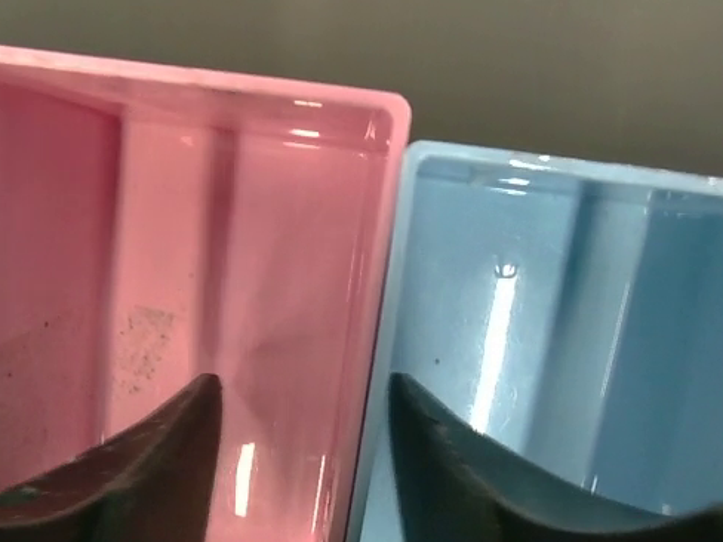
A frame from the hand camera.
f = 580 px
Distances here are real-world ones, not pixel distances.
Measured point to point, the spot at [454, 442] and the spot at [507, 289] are 0.064 m apart.
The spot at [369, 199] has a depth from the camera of 0.145 m.
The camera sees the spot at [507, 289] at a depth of 0.153 m.
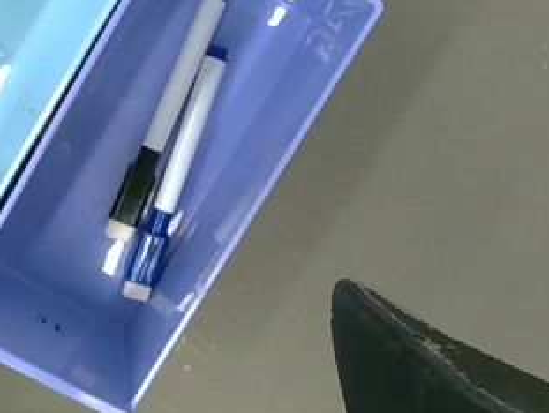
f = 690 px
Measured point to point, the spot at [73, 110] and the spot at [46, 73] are 0.019 m apart.
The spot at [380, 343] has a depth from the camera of 0.121 m.
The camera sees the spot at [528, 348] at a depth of 0.342 m.
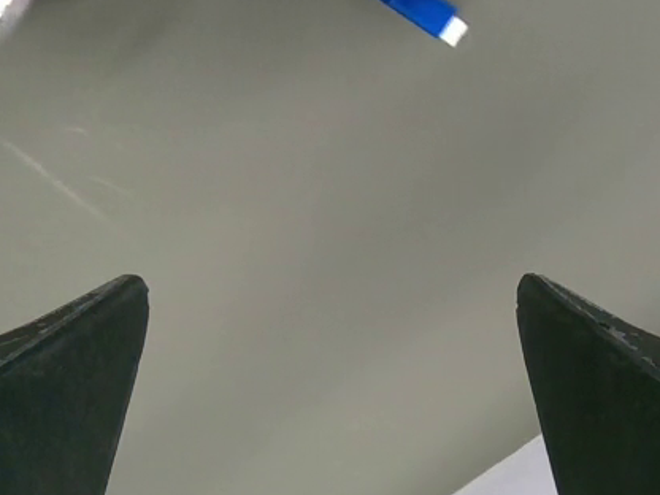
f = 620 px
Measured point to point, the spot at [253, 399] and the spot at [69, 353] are 0.202 m apart.
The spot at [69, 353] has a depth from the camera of 0.110 m.
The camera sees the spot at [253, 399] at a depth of 0.304 m.
